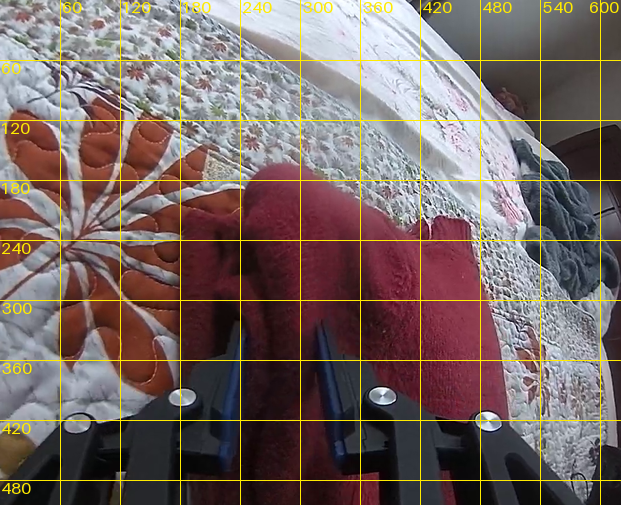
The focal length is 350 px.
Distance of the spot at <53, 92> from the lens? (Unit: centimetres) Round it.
14 cm

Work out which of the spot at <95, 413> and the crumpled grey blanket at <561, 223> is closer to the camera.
The spot at <95, 413>

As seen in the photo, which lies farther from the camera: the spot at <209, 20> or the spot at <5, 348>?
The spot at <209, 20>

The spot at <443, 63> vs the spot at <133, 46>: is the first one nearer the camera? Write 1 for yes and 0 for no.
0

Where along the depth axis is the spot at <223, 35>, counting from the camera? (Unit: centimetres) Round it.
27 cm

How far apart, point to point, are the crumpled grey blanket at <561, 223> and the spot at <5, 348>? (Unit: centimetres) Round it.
111 cm

